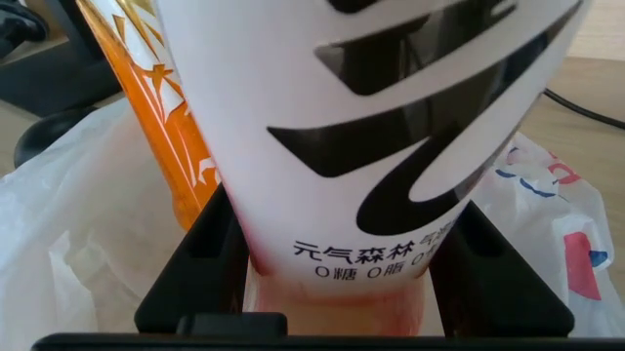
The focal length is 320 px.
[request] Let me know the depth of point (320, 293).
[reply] About 8.1 cm from the camera.
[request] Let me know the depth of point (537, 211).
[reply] About 13.3 cm from the camera.
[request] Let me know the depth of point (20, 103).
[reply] About 34.0 cm from the camera.
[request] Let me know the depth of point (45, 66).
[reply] About 40.8 cm from the camera.
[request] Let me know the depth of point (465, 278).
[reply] About 7.5 cm from the camera.
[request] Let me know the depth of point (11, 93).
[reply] About 36.0 cm from the camera.
